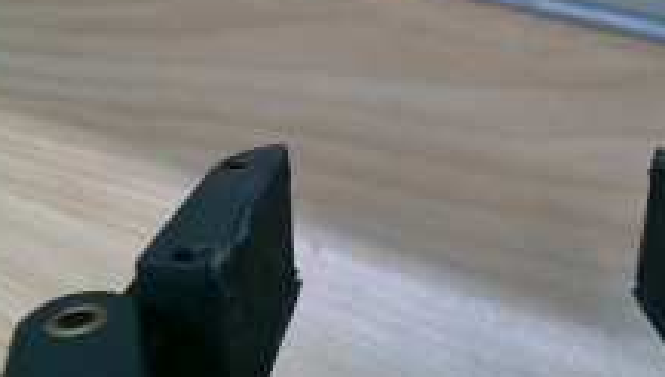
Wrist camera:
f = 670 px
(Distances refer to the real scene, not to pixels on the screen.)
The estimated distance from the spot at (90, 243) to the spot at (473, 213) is 3.5 in.
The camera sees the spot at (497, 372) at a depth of 4.9 in.
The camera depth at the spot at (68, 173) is 7.0 in.
